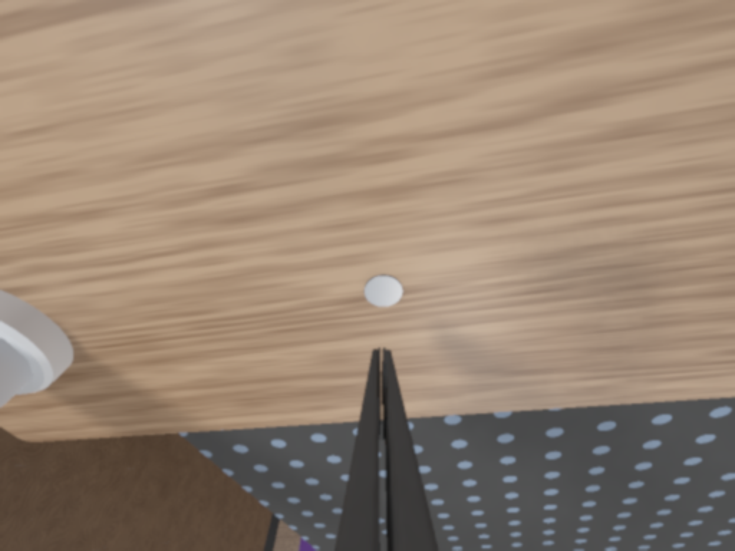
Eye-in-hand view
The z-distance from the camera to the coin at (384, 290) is 18.0 centimeters.
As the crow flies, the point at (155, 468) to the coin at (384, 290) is 62.4 centimeters.
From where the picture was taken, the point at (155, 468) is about 54.1 centimeters away.
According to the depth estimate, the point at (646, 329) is 19.3 centimeters from the camera.
